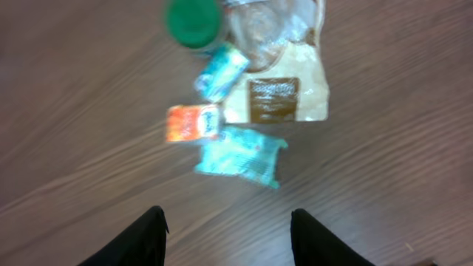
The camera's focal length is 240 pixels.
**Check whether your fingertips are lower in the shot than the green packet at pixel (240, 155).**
Yes.

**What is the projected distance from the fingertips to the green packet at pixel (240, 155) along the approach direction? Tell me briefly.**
Still 22.4 cm.

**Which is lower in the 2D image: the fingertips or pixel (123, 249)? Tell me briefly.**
In the 2D image, pixel (123, 249) appears lower than the fingertips.

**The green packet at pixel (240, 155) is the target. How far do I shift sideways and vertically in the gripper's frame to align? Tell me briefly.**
Shift 0.7 cm to the right and 10.0 cm down.

